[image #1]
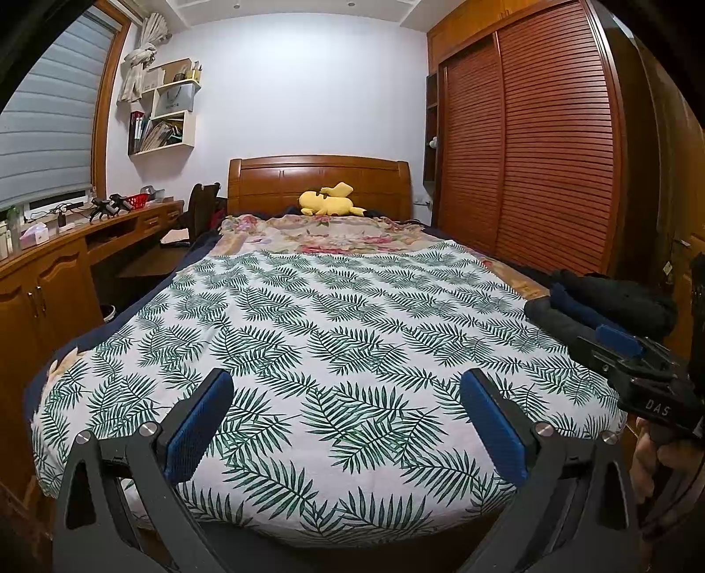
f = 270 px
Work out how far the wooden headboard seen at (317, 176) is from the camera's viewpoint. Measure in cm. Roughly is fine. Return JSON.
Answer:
{"value_cm": 192}
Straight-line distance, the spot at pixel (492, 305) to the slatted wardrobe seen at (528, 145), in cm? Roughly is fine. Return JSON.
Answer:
{"value_cm": 85}
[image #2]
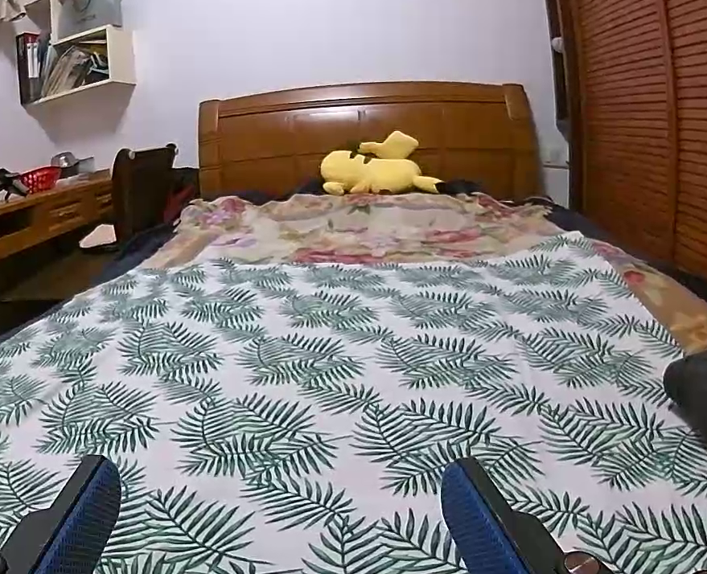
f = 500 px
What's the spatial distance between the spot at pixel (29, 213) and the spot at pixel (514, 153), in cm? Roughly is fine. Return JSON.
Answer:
{"value_cm": 194}
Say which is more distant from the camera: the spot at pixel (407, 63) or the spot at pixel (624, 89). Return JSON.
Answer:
{"value": "spot at pixel (407, 63)"}
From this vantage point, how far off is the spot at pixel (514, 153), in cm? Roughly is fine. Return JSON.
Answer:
{"value_cm": 207}
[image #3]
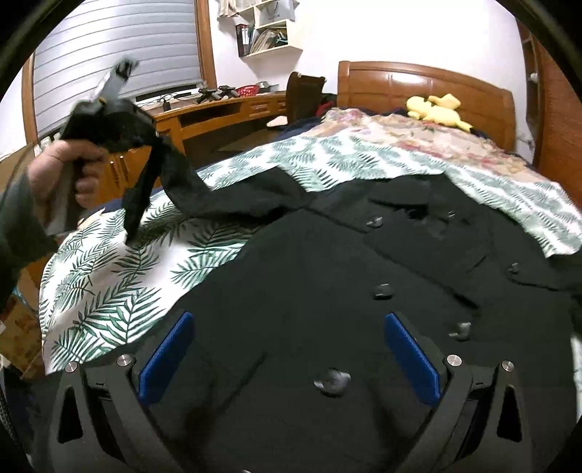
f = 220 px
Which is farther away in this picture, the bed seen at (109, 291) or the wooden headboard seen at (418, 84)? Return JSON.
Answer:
{"value": "wooden headboard"}
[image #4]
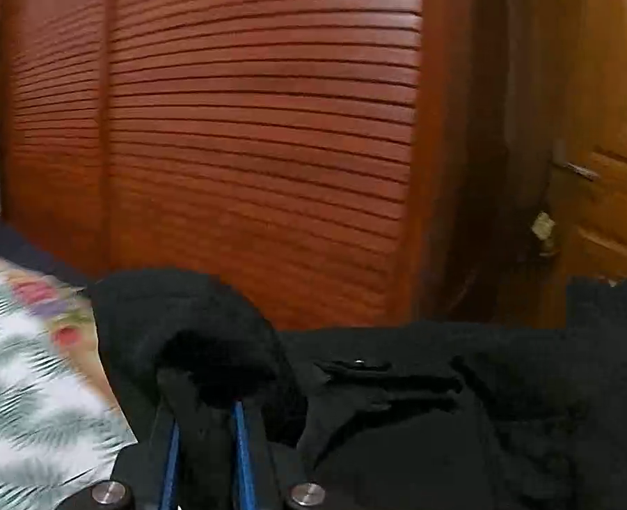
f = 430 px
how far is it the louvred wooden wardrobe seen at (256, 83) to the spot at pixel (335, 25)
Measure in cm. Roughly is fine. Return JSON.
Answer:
{"value_cm": 16}
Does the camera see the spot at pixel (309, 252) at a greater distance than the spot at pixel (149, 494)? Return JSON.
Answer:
{"value": true}
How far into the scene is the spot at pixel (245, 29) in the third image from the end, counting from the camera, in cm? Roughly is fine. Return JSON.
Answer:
{"value_cm": 205}
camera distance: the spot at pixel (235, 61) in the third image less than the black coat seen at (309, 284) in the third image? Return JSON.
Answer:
{"value": false}
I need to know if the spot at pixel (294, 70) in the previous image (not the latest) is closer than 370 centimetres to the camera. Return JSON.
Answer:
{"value": true}
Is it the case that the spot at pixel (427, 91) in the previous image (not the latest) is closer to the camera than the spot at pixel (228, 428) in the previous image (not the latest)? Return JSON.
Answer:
{"value": false}
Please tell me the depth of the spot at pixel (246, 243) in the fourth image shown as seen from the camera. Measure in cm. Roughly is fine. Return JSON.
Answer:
{"value_cm": 70}
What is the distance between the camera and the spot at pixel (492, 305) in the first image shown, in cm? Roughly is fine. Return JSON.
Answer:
{"value_cm": 72}
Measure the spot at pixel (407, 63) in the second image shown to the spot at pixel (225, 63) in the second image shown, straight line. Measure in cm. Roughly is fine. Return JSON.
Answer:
{"value_cm": 82}
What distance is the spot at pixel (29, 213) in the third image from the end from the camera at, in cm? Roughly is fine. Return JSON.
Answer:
{"value_cm": 139}
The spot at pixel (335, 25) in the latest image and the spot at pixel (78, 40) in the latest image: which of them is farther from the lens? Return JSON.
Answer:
{"value": "spot at pixel (78, 40) in the latest image"}
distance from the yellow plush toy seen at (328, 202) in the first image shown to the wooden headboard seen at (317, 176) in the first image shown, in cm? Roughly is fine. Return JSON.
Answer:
{"value_cm": 29}
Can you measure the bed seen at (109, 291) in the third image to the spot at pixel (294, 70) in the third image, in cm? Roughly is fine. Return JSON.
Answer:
{"value_cm": 212}
